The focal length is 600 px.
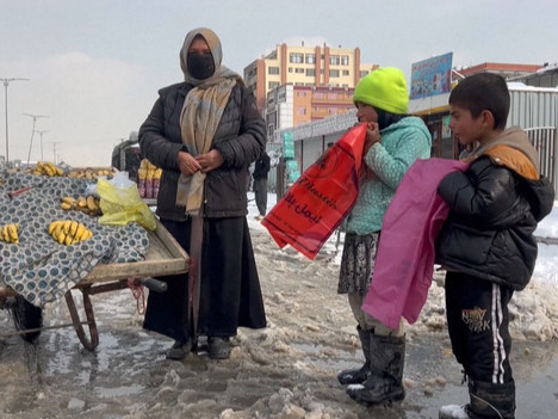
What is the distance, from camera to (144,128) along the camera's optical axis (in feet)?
13.3

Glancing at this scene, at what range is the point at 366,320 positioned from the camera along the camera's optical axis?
10.6ft

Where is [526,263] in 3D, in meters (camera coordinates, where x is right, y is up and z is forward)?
(1.05, -0.23, 2.59)

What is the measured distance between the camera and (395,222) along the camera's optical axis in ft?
8.96

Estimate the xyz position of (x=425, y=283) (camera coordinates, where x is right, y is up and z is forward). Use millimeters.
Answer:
(652, -331, 2704)

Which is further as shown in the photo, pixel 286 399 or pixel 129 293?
pixel 129 293

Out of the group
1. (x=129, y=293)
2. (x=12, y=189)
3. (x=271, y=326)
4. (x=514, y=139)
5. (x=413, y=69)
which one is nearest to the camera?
(x=514, y=139)

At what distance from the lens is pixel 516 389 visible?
138 inches

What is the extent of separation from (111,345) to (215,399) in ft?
4.67

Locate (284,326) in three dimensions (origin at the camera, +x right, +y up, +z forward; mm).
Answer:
(42, -952, 4871)

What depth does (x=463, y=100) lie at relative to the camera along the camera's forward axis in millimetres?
2670

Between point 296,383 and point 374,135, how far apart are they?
4.90ft

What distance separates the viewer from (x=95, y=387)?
11.2ft

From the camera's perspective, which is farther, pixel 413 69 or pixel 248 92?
pixel 413 69

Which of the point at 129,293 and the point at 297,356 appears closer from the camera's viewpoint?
the point at 297,356

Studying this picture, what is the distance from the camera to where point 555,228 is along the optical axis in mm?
9270

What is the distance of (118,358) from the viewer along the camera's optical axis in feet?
13.1

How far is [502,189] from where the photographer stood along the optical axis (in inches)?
95.5

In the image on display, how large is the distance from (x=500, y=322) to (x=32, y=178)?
3.14m

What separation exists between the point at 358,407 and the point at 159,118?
90.1 inches

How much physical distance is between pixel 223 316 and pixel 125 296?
263 cm

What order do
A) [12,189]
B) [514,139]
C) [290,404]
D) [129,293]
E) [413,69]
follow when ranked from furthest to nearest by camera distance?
[413,69] → [129,293] → [12,189] → [290,404] → [514,139]

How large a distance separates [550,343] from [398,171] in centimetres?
230
